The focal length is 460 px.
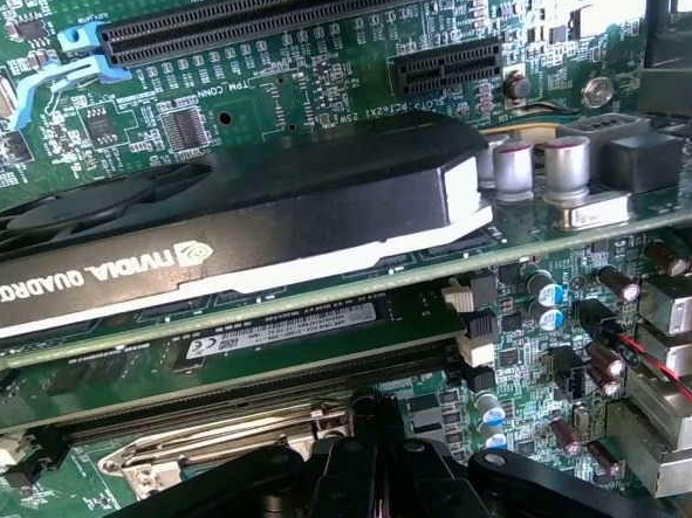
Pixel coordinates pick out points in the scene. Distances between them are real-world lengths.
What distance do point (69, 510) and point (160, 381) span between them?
10.2 cm

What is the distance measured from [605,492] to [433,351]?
0.071 meters

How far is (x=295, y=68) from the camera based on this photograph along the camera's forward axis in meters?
0.116

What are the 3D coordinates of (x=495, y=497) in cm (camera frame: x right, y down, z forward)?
(3.1, 4.9, 9.4)

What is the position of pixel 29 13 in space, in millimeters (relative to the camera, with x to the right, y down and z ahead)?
(-73, -57, 106)

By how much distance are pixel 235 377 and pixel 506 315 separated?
0.089 m

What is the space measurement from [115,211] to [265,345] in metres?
0.061

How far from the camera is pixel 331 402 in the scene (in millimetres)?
159

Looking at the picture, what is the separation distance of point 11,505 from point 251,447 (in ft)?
0.319

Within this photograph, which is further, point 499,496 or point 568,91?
point 568,91

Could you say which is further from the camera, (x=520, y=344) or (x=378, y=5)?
(x=520, y=344)

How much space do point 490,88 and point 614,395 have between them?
0.406 feet

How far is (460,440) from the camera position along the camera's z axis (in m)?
0.172

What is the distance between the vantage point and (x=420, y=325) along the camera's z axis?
0.117 meters

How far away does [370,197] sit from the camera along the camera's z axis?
0.058 meters

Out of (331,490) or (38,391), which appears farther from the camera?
(38,391)

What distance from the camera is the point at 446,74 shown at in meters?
0.110

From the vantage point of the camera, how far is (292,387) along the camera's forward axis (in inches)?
6.02

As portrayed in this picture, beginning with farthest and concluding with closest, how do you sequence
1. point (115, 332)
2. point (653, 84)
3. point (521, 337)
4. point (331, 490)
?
point (521, 337) > point (653, 84) > point (331, 490) > point (115, 332)

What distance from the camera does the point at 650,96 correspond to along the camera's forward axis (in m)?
0.109

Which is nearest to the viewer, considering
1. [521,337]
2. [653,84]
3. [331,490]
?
[331,490]

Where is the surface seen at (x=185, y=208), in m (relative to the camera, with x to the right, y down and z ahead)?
(-0.021, -0.007, 0.060)

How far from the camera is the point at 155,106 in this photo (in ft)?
0.382
